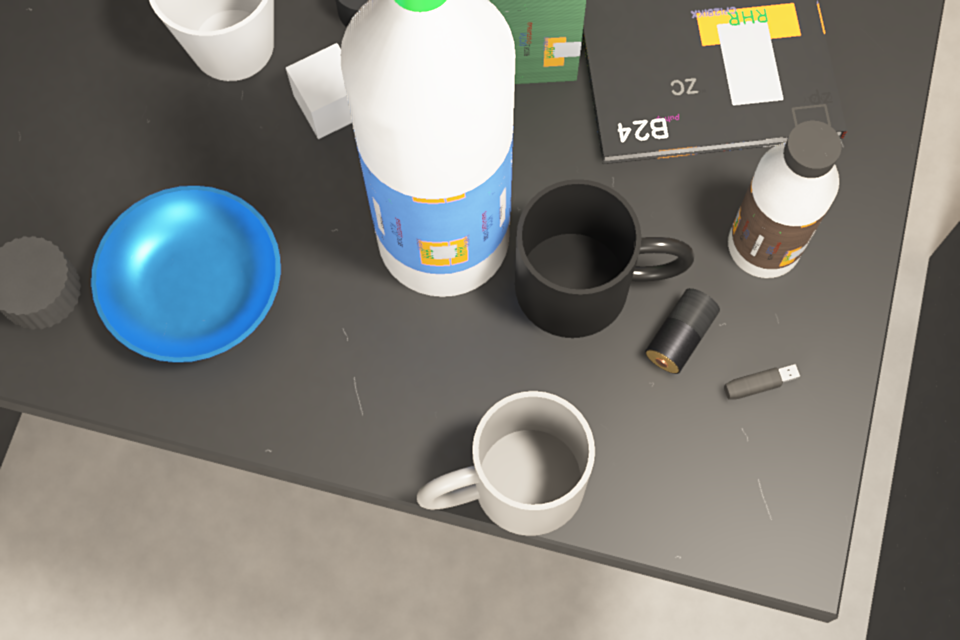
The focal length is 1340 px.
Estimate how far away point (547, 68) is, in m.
0.912
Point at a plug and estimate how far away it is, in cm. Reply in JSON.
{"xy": [759, 382], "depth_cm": 84.5}
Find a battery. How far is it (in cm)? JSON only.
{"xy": [682, 330], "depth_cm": 84.2}
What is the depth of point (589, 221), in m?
0.864
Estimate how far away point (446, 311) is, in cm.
87.5
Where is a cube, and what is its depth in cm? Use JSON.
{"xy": [321, 90], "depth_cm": 88.7}
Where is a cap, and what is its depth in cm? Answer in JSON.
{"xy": [36, 283], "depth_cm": 85.3}
